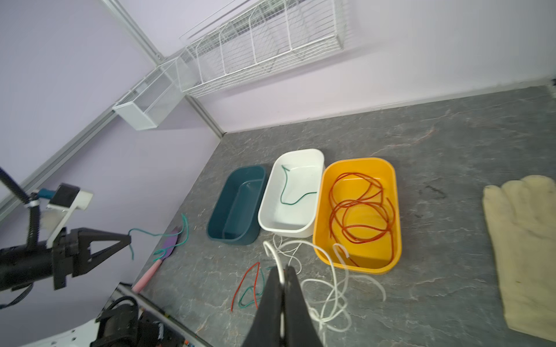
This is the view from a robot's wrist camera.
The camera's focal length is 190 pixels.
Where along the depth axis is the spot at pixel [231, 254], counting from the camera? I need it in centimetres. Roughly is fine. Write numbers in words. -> fifty-seven centimetres
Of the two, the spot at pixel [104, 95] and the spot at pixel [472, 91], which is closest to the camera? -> the spot at pixel [472, 91]
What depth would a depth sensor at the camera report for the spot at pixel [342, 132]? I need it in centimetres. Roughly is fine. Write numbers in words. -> sixty-six centimetres
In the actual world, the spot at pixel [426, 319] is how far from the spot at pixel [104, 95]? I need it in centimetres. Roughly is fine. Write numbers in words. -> one hundred four centimetres
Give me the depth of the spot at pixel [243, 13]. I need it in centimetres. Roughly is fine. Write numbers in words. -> fifty-seven centimetres
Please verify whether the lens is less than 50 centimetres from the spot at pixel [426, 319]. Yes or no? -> yes
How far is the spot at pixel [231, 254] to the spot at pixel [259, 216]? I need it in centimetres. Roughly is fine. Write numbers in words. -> sixteen centimetres
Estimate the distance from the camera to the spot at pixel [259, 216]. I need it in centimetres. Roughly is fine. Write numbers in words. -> fifty-two centimetres
